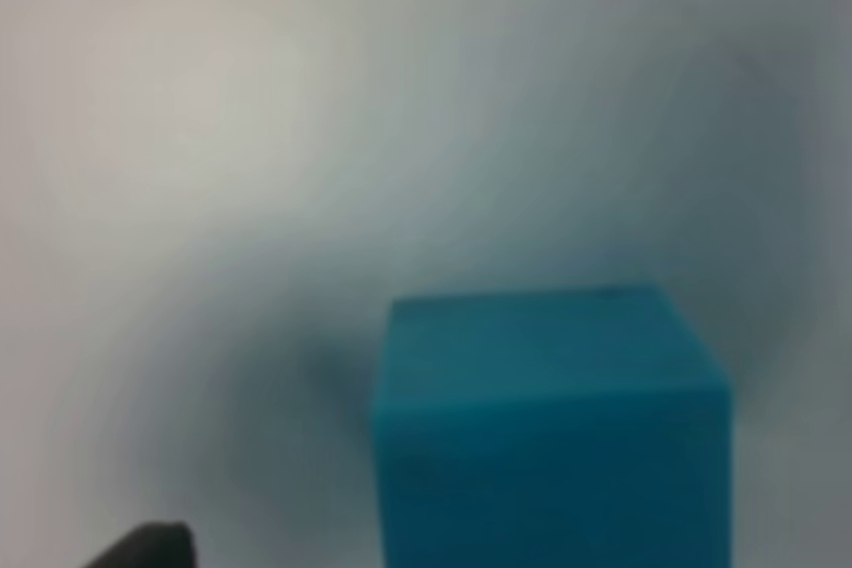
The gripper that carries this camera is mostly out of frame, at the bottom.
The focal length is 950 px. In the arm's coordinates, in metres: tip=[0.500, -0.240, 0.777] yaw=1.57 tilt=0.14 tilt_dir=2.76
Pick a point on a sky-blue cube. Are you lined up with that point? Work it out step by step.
Sky-blue cube: at (552, 490)
Spot straight below the gripper: (528, 567)
Error right in the image ≈ 0.001 m
Error up in the image ≈ 0.016 m
Image right, in the arm's axes = (cos(yaw), sin(yaw)) = (cos(1.57), sin(1.57)) = (0.001, 1.000)
Image up, in the arm's axes = (-sin(yaw), cos(yaw)) = (-1.000, 0.001)
Move = error right × image right + error up × image up = 0.001 × (0.001, 1.000) + 0.016 × (-1.000, 0.001) = (-0.016, 0.001) m
New position = tip + move = (0.500, -0.240) + (-0.016, 0.001) = (0.484, -0.239) m
Distance to move = √((-0.016)² + 0.001²) = 0.016 m
Lined up (within 0.02 m)? 0.016 < 0.02, so yes
